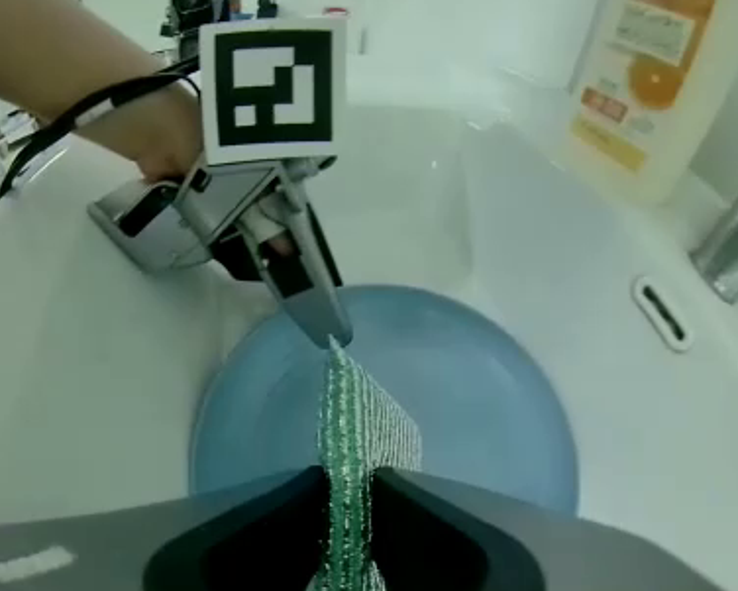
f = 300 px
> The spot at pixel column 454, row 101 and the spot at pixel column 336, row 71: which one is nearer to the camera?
The spot at pixel column 336, row 71
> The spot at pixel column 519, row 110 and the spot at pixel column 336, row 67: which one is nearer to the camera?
The spot at pixel column 336, row 67
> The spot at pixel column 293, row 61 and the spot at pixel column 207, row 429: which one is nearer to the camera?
The spot at pixel column 293, row 61
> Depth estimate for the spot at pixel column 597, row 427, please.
Approximately 6.8 inches
